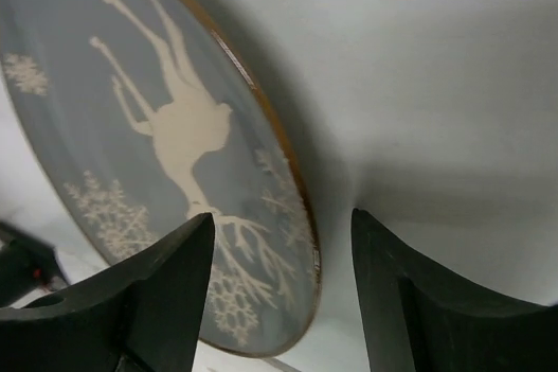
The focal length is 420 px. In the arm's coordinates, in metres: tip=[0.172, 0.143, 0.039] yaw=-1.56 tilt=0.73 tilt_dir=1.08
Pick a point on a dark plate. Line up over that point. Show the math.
Dark plate: pixel (150, 129)
Going straight down, the gripper lands at: (289, 214)
Offset right in the picture ≈ -0.082 m
Offset up in the picture ≈ 0.010 m
Picture right, in the arm's axes = (cos(yaw), sin(yaw)) = (cos(-1.56), sin(-1.56)) = (0.011, -1.000)
Picture up, in the arm's axes = (-sin(yaw), cos(yaw)) = (1.000, 0.011)
Move = offset right · picture right + offset up · picture up = -0.082 · (0.011, -1.000) + 0.010 · (1.000, 0.011) = (0.009, 0.082) m
Target = tip + move = (0.172, 0.143) + (0.009, 0.082) = (0.181, 0.225) m
Length of the move = √(0.009² + 0.082²) = 0.082 m
Lined up to begin with (within 0.02 m)? 0.082 ≥ 0.02, so no
